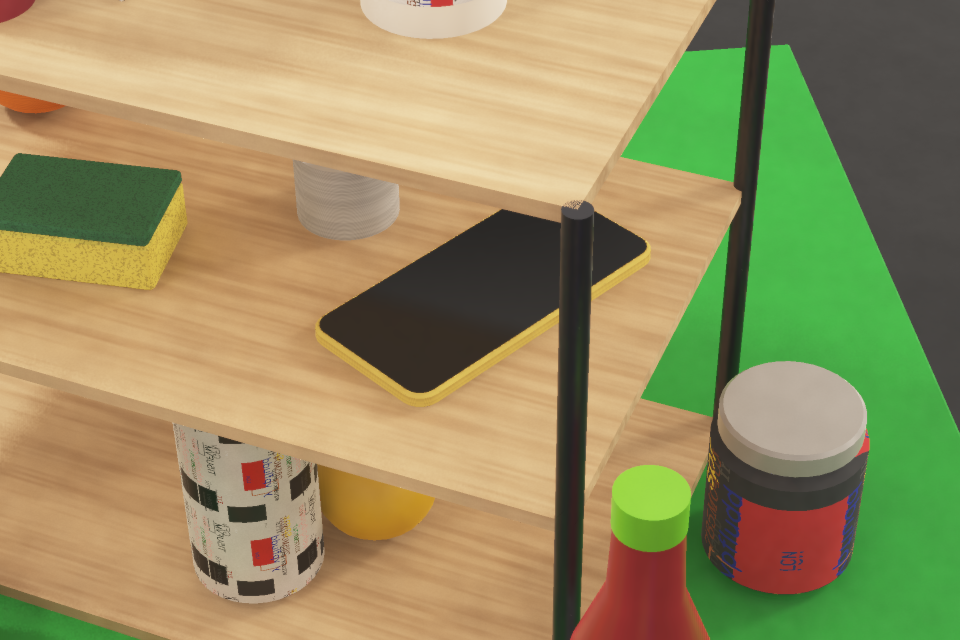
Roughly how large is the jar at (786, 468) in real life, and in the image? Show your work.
Real span ~ 11.8 cm
Edges: (775, 593), (796, 362)
Span in the image = sqrt((796 - 775)**2 + (593 - 362)**2) = 232 px
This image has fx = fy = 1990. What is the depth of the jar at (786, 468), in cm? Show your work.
Depth = focal length * real span / span in the image = 1990 * 11.8 / 232 = 101.2 cm
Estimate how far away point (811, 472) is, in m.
0.966
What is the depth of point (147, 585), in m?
1.023
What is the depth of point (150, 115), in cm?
77.9
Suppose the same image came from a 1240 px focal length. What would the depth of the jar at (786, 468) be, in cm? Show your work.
Depth = focal length * real span / span in the image = 1240 * 11.8 / 232 = 63.1 cm
